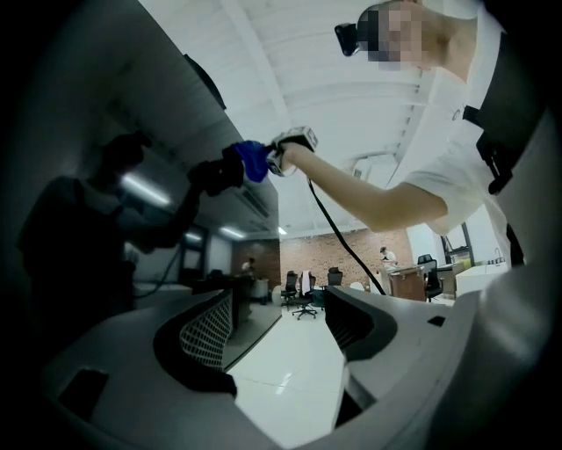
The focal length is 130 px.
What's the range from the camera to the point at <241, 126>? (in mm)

approx. 1446 mm

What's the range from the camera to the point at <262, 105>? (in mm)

approx. 1214 mm

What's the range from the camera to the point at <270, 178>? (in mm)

approx. 2522 mm

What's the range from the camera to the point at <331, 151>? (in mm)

approx. 1879 mm

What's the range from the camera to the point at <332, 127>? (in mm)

approx. 1472 mm

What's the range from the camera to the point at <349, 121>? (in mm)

approx. 1368 mm

